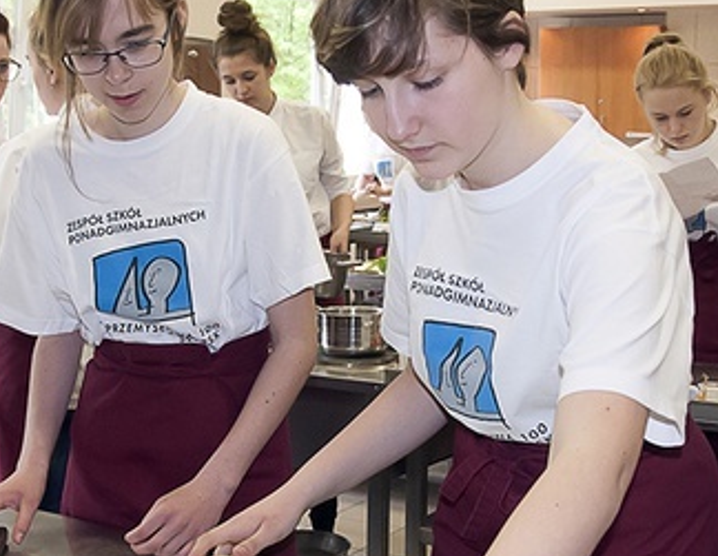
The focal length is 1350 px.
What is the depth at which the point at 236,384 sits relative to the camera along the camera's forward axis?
2.04 m

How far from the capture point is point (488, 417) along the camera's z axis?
4.99ft

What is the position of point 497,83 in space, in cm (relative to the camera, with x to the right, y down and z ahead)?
(14, -20, 138)

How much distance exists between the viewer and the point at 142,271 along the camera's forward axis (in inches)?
77.8

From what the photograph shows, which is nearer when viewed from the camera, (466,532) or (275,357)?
(466,532)

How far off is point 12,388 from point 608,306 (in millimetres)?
1916

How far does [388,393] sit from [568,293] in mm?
369

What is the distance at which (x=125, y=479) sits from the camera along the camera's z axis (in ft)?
6.72

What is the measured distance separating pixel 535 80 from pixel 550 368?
8.17 m

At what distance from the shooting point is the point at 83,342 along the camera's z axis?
212 cm

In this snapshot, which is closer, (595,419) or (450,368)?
(595,419)

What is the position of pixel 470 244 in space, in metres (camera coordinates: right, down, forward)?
(0.12, -0.04, 1.50)

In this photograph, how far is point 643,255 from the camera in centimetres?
133

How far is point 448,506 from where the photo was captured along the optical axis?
1.63 metres

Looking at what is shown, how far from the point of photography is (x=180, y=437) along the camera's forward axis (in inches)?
79.1

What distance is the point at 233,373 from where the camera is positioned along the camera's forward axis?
2039 millimetres

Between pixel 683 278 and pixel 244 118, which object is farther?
pixel 244 118

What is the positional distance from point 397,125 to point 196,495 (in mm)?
645

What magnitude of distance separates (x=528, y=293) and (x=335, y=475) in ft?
1.15

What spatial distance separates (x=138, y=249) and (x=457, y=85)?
2.57 feet

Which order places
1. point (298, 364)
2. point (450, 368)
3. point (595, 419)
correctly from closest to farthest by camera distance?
point (595, 419)
point (450, 368)
point (298, 364)

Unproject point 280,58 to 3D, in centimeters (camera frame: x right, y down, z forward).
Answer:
(-53, -146, 910)

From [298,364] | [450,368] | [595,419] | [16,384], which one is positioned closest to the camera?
[595,419]
